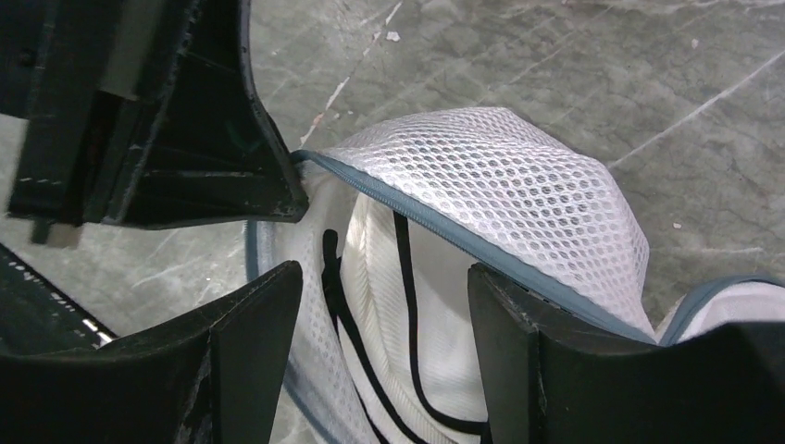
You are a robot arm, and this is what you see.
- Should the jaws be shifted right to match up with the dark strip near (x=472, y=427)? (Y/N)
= Y.
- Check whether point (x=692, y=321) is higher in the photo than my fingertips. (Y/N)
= N.
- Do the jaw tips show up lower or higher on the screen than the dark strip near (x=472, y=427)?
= Higher.
